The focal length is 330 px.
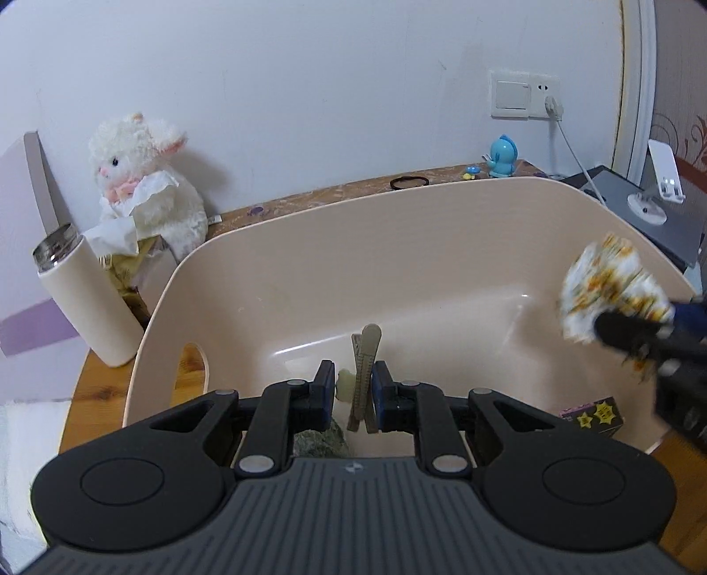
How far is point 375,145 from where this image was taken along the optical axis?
496 millimetres

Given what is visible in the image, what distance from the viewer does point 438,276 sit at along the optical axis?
0.867ft

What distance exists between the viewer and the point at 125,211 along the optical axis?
328mm

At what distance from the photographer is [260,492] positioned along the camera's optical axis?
2.00 inches

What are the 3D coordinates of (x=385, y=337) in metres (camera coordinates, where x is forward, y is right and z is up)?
(0.270, 0.026, -0.040)

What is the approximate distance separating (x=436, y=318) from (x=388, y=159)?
338 millimetres

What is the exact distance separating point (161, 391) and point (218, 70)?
438 millimetres

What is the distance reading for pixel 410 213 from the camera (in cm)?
22.9

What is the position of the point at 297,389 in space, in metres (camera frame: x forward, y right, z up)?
(0.103, -0.018, -0.033)

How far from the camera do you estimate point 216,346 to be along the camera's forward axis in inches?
8.48

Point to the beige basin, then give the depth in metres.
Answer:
(398, 247), 0.242 metres

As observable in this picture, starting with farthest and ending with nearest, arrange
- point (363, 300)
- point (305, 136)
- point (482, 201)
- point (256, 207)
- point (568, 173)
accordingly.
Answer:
point (568, 173) → point (256, 207) → point (305, 136) → point (363, 300) → point (482, 201)

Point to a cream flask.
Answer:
[84, 296]

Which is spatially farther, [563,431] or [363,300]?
[363,300]

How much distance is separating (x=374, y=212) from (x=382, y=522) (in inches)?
7.91

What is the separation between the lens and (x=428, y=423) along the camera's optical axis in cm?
7.7

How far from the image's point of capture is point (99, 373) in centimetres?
28.1

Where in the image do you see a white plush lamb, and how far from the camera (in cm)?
(141, 185), 33.9 cm

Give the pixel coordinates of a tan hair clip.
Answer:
[365,375]

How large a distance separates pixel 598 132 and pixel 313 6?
0.64 m

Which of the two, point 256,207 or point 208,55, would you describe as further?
point 256,207
